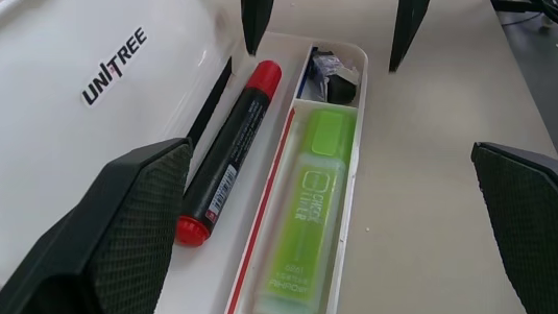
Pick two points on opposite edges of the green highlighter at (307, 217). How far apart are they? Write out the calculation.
Physical size ≈ 2.6 cm
Opposite edges: (281, 212), (335, 224)
Apparent size = √((335 - 281)² + (224 - 212)²) = 55 px
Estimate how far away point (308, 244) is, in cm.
17.9
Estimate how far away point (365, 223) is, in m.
0.191
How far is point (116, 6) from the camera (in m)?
0.186
